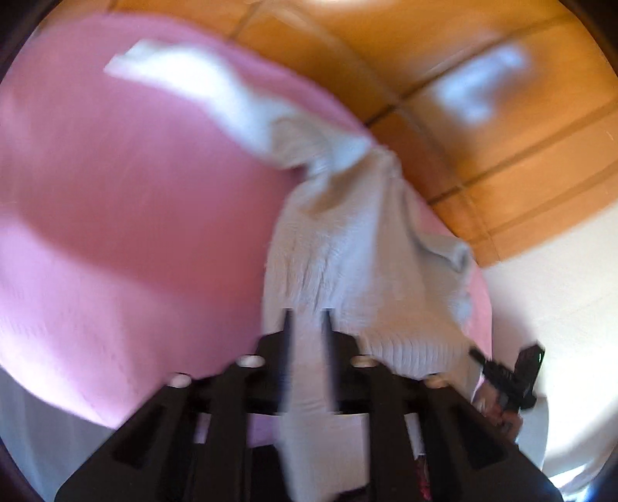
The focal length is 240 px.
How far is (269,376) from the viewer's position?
7.1 centimetres

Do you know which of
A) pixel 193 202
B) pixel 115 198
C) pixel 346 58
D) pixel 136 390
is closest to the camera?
pixel 136 390

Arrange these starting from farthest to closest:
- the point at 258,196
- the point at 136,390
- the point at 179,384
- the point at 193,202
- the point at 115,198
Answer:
the point at 258,196
the point at 193,202
the point at 115,198
the point at 136,390
the point at 179,384

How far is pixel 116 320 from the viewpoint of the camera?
0.116 meters

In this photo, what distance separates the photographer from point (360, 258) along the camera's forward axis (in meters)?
0.264

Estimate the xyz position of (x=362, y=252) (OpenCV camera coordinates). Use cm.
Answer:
(6.4, -0.5, 26.8)

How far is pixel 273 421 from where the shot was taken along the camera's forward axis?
0.159 metres

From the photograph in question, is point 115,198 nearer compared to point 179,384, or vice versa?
point 179,384

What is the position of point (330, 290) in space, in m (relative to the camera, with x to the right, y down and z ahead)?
(0.024, 0.032, 0.224)

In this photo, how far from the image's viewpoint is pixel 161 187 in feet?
0.554

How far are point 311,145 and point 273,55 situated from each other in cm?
27.5

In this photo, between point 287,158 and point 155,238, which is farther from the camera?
point 287,158

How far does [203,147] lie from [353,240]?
0.628 feet

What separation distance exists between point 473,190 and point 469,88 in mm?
355

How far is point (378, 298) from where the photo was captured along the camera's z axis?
26.7cm

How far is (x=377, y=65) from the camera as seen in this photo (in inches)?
13.39

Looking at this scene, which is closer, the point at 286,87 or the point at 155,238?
the point at 155,238

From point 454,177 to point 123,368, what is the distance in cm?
78.2

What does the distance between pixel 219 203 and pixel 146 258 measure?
0.086 m

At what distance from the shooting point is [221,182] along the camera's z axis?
8.37 inches

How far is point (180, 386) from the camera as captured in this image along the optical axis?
0.199ft

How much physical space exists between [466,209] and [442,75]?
1.608 feet

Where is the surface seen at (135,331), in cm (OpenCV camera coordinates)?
(-11.4, 5.0, 12.3)
